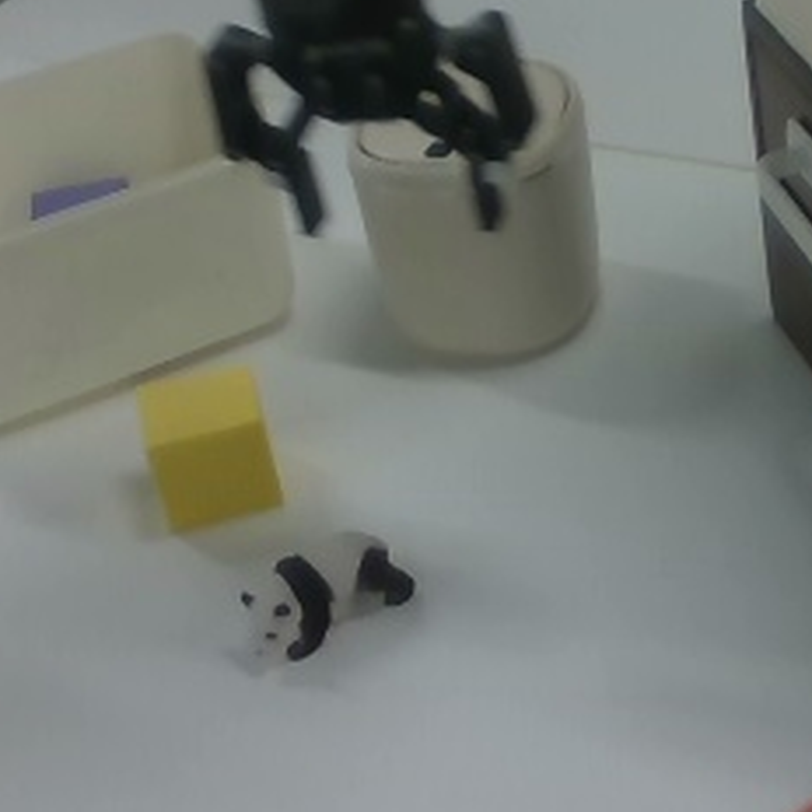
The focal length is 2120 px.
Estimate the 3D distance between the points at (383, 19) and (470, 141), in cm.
7.4
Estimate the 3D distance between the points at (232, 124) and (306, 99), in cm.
4.5
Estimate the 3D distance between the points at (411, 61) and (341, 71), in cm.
3.4
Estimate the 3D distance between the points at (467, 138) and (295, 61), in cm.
8.4
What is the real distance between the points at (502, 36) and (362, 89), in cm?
6.8
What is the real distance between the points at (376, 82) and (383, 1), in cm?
4.3
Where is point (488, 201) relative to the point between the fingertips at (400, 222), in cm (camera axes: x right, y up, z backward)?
4.3, 0.9, 2.7
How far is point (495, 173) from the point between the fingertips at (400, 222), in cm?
6.3
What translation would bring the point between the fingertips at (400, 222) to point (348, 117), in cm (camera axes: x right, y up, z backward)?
-2.0, 4.7, 4.2
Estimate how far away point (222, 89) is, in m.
0.97
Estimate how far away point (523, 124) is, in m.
0.95
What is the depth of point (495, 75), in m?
0.93
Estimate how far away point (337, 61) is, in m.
0.95
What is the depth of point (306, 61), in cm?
95.0
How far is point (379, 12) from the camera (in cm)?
91.0
